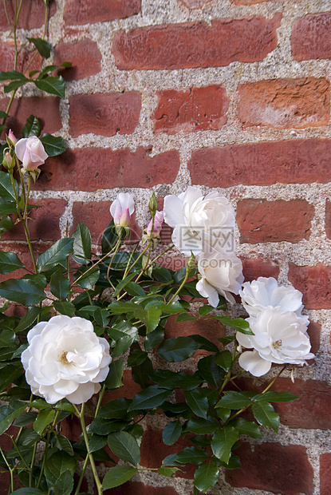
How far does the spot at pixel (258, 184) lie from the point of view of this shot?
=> About 73.8cm.
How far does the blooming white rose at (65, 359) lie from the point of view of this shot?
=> About 60.9cm.
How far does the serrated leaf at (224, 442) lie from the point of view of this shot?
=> About 62.4cm.
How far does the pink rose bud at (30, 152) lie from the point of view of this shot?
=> About 69.1cm.
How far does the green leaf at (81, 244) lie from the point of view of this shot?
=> About 70.9cm.
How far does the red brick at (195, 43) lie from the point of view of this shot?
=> About 75.8cm.
